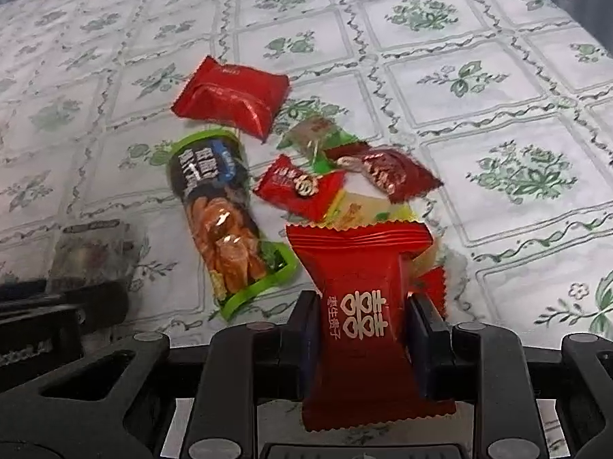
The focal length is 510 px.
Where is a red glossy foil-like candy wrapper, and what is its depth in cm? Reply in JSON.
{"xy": [359, 269], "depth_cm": 13.8}
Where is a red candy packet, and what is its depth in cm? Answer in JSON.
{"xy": [241, 97], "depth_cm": 29.7}
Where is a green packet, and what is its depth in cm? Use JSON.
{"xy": [207, 170], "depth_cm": 26.0}
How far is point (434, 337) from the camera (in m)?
0.101
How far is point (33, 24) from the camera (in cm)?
54.5
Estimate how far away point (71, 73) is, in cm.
40.7
